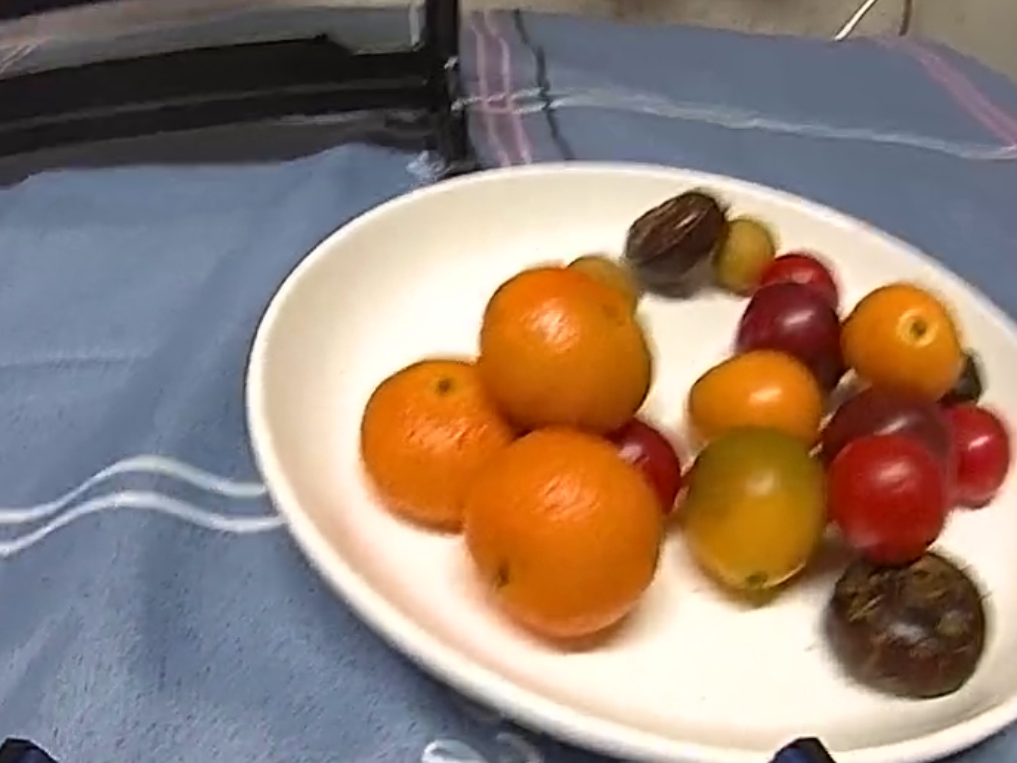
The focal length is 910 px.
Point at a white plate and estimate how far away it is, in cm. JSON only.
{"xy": [705, 682], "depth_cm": 20.1}
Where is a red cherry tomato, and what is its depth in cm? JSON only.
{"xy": [886, 488], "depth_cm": 18.6}
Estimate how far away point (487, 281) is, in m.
0.310
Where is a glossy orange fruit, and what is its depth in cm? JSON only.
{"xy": [558, 515], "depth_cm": 18.8}
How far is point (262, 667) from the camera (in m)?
0.214
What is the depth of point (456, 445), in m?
0.217
